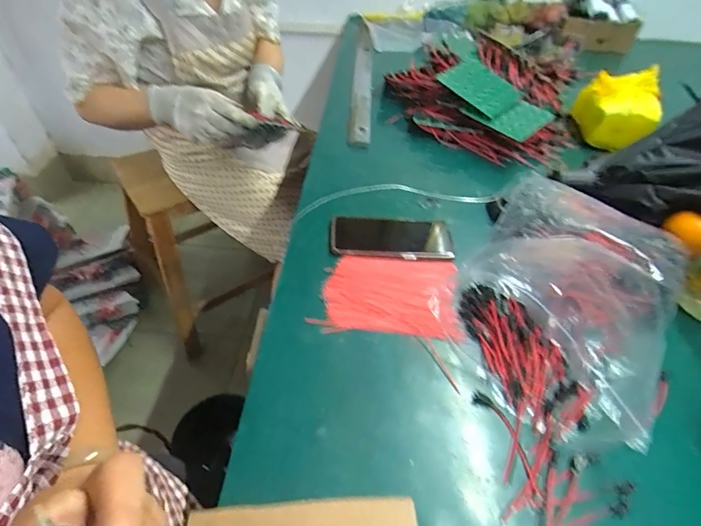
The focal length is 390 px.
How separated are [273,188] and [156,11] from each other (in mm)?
378

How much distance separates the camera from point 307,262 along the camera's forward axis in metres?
0.48

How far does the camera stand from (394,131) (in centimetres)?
77.4

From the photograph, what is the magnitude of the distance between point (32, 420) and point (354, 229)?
0.39m

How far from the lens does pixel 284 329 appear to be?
41.7cm

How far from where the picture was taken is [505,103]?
0.69 m

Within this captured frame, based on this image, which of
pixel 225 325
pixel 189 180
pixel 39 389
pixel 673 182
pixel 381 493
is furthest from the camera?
pixel 225 325

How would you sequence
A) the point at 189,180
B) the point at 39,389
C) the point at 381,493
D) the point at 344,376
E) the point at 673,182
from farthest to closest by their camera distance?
the point at 189,180 → the point at 673,182 → the point at 344,376 → the point at 381,493 → the point at 39,389

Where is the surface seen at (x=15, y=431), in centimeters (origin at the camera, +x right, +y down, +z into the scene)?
(-18.2, 9.2, 21.1)

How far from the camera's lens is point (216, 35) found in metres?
0.75

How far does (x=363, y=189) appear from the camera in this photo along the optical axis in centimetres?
58.0

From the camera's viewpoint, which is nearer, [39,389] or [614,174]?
[39,389]

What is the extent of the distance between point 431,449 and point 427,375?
7.3 cm

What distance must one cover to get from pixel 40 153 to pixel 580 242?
1.93 m

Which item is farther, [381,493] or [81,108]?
[81,108]

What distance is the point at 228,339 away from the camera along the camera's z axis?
1.25 meters

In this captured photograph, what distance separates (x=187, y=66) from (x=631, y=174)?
76.2cm

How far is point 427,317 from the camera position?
0.44 meters

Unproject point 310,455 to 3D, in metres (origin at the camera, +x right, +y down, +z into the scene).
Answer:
(-0.034, 0.161, 0.326)

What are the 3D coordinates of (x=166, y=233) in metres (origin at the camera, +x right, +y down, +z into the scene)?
(-0.449, -0.071, 0.950)

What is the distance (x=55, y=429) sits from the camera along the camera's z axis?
230 mm

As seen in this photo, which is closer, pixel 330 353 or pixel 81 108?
pixel 330 353

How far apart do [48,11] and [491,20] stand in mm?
1443
